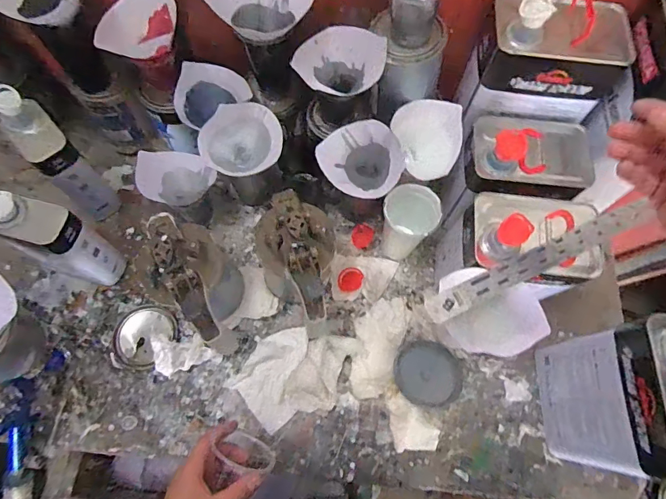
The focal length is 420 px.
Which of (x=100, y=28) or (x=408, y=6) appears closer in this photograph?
(x=408, y=6)

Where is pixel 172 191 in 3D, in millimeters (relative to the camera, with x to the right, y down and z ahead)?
(-265, -96, 698)

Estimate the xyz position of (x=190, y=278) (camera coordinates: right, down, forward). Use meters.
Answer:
(-0.183, 0.038, 0.543)

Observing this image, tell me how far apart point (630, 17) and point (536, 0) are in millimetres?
159

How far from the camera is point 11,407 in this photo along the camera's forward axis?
547mm

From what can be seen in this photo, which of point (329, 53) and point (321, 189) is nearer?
point (329, 53)

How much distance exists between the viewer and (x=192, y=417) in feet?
2.10

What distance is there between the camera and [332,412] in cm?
64.6

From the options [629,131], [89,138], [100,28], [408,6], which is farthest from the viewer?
[89,138]

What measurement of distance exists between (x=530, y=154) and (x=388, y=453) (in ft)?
1.58

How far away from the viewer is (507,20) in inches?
21.72

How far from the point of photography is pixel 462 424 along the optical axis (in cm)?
65.2

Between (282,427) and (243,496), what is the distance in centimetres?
18.7

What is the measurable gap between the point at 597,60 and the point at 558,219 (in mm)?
213

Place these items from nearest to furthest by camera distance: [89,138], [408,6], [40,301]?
[408,6], [40,301], [89,138]

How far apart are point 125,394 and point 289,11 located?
24.11 inches

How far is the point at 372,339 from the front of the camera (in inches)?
26.17

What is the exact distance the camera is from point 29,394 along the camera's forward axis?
0.57 meters

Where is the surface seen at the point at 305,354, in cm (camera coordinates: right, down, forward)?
(-4.3, 16.1, 65.2)

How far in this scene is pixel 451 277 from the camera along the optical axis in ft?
1.78

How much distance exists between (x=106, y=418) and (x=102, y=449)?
45mm

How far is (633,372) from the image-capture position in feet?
1.54
